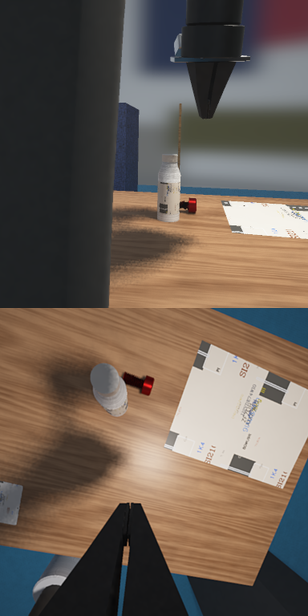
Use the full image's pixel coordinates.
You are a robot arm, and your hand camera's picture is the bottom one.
depth reading for the bolt @ (139, 382): 10.0 inches
3D dist the bottle @ (108, 388) to pixel (279, 509): 17.7 inches
closest between the card @ (4, 502) and pixel (24, 564): the card @ (4, 502)
